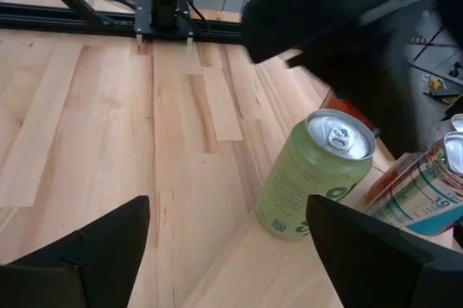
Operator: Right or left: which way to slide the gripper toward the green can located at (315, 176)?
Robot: Right.
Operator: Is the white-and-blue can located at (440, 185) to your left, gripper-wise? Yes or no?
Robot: No.
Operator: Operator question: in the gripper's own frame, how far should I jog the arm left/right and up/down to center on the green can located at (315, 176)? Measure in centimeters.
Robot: Right: 7.0 cm, down: 2.9 cm.
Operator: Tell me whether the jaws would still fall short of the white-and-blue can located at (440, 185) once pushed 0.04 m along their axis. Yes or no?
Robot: Yes.
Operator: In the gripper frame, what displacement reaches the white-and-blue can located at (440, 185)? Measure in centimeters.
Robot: Right: 15.7 cm, down: 3.2 cm, forward: 8.3 cm.
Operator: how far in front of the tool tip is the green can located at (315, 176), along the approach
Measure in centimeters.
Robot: 9.0 cm.
